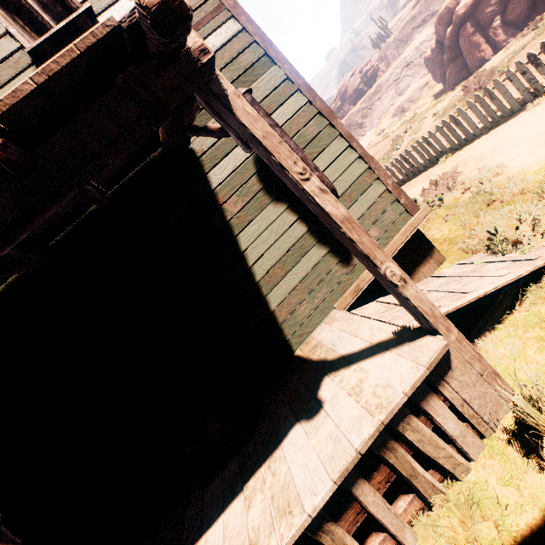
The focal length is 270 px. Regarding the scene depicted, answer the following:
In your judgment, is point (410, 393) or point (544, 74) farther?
point (544, 74)

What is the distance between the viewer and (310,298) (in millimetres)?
3861

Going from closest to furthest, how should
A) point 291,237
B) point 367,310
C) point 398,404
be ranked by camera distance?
point 398,404, point 367,310, point 291,237

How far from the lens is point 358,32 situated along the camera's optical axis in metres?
76.1

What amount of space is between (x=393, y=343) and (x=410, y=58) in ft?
167

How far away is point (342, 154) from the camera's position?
4.00 metres

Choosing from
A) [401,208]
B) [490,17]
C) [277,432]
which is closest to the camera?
[277,432]

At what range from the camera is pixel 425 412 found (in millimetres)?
2037

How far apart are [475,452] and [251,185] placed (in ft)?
11.7

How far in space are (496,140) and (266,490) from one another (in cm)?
860

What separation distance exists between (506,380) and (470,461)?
0.75 meters

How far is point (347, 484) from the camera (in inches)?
74.4

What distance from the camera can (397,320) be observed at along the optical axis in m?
2.63

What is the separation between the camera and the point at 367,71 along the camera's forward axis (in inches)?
1706

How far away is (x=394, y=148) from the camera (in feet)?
63.3

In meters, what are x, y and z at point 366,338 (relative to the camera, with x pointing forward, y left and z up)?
(2.76, -0.95, -0.67)

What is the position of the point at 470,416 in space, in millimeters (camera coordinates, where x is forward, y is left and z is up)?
(2107, -1531, -1116)

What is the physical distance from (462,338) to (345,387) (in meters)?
1.02

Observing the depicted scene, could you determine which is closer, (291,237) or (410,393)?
(410,393)

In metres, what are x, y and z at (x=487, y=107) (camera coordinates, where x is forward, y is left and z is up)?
(7.45, -5.88, 4.50)

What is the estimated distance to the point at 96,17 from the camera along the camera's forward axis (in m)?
3.42

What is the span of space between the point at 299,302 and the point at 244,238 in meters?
1.17
